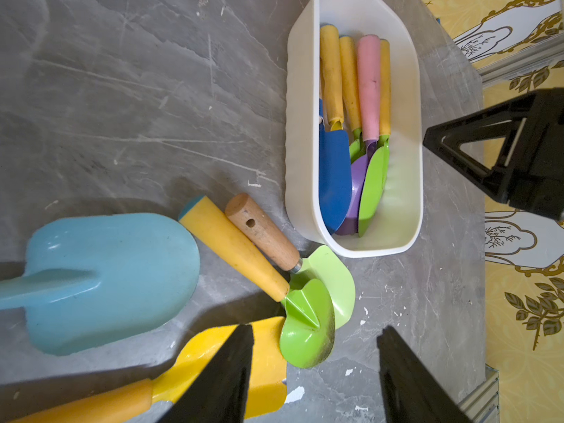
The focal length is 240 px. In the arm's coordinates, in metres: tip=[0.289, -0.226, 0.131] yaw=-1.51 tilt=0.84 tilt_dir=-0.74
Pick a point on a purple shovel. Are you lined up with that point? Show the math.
Purple shovel: pixel (369, 43)
Going straight down, the gripper lands at: (214, 281)
Error right in the picture: about 0.127 m
Error up in the picture: about 0.217 m
Picture right, in the arm's axes = (cos(yaw), sin(yaw)) = (cos(-1.51), sin(-1.51)) = (0.061, -0.998)
Picture up, in the arm's axes = (-sin(yaw), cos(yaw)) = (0.998, 0.061)
Move = error right * picture right + error up * picture up = 0.127 * (0.061, -0.998) + 0.217 * (0.998, 0.061) = (0.224, -0.114) m
Target = tip + move = (0.289, -0.226) + (0.224, -0.114) = (0.513, -0.340) m
Distance to move = sqrt(0.224^2 + (-0.114)^2) = 0.251 m
Lined up (within 0.02 m)? 0.251 >= 0.02, so no
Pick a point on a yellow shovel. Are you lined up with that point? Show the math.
Yellow shovel: pixel (115, 406)
Going straight down, the gripper lands at: (214, 281)
Error right in the picture: about -0.061 m
Error up in the picture: about -0.056 m
Picture right, in the arm's axes = (cos(yaw), sin(yaw)) = (cos(-1.51), sin(-1.51)) = (0.061, -0.998)
Picture up, in the arm's axes = (-sin(yaw), cos(yaw)) = (0.998, 0.061)
Move = error right * picture right + error up * picture up = -0.061 * (0.061, -0.998) + (-0.056) * (0.998, 0.061) = (-0.060, 0.057) m
Target = tip + move = (0.289, -0.226) + (-0.060, 0.057) = (0.229, -0.169) m
Distance to move = sqrt((-0.060)^2 + 0.057^2) = 0.083 m
Lined up (within 0.02 m)? 0.083 >= 0.02, so no
